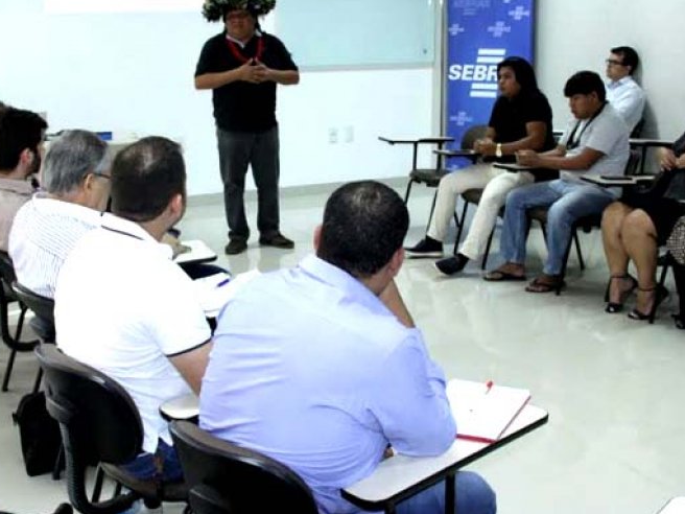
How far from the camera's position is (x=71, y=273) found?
8.00 ft

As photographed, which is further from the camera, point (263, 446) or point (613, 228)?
point (613, 228)

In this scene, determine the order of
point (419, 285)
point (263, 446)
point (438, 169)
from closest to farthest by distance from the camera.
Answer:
point (263, 446)
point (419, 285)
point (438, 169)

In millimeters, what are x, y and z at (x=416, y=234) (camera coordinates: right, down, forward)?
(526, -161, 6992)

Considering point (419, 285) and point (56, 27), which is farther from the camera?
point (56, 27)

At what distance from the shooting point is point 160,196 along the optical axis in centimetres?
251

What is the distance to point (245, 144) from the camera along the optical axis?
21.1 ft

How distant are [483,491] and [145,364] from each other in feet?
2.82

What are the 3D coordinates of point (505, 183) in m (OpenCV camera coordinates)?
(0.98, -0.44, 5.89)

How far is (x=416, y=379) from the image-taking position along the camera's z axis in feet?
6.09

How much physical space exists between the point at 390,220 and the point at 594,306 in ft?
11.5

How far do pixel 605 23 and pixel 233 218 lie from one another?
3164mm

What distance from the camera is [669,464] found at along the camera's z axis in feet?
11.3

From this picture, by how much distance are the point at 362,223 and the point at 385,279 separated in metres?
0.14

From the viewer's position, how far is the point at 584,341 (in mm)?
4724

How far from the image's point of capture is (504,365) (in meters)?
4.41

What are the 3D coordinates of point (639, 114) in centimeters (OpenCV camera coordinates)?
(207, -99, 687)

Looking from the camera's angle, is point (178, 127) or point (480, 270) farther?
point (178, 127)

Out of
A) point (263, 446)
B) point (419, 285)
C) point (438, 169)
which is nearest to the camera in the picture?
point (263, 446)

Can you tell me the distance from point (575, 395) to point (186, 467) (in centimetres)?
248

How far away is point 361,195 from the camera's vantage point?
2.02m

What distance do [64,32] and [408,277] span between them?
3.25 m

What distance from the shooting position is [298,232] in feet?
23.2
